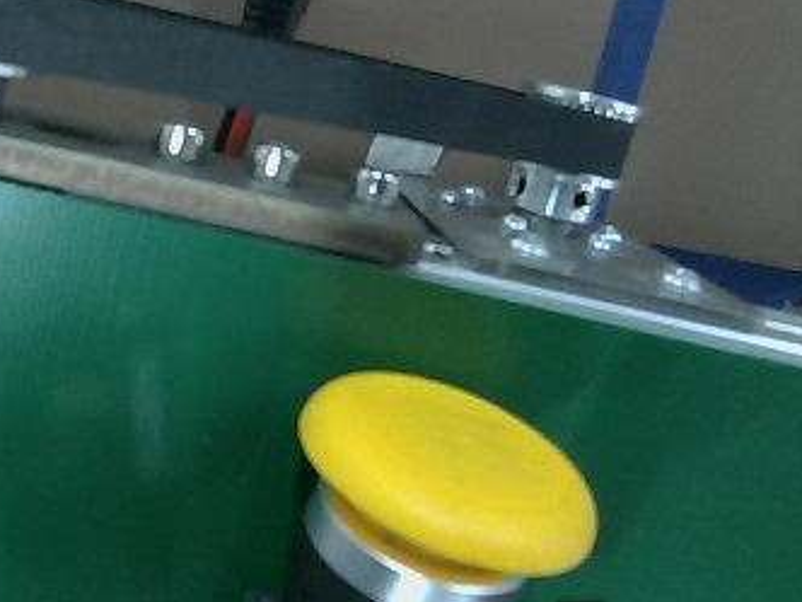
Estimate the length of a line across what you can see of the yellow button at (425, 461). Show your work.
Physical size ≈ 4.0 cm
Endpoints: (306, 402), (589, 544)
Size in the image = sqrt((589 - 306)^2 + (544 - 402)^2) = 317 px
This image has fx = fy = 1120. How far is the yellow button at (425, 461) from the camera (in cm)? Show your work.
Depth = focal length * physical size / size in the image = 1120 * 4.0 / 317 = 14.1 cm
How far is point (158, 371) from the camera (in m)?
0.154
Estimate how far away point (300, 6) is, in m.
0.211
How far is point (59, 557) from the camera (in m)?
0.160
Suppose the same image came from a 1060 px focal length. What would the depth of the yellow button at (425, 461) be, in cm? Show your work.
Depth = focal length * physical size / size in the image = 1060 * 4.0 / 317 = 13.4 cm
